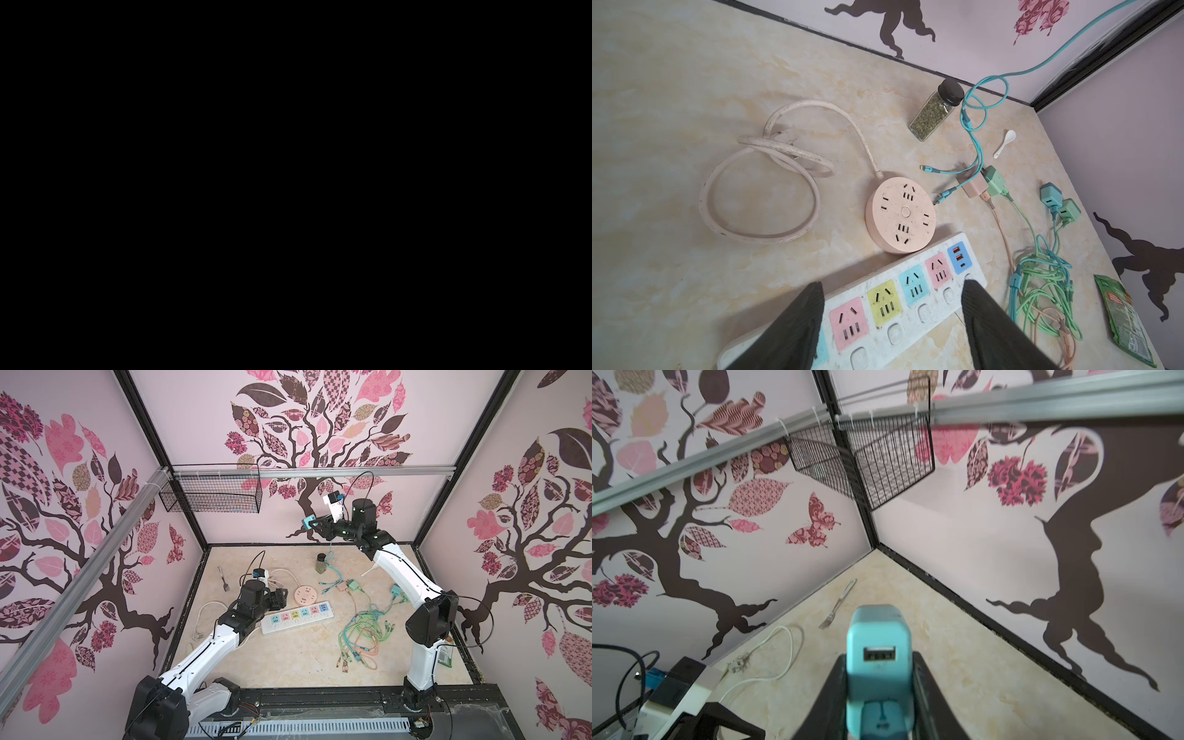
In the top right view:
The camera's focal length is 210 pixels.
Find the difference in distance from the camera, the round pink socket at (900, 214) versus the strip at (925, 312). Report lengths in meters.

0.042

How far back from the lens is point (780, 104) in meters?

0.305

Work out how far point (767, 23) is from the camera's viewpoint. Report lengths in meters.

0.356

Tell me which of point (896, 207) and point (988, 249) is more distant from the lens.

point (988, 249)

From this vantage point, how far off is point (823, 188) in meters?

0.282

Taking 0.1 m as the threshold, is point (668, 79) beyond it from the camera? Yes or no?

Yes.

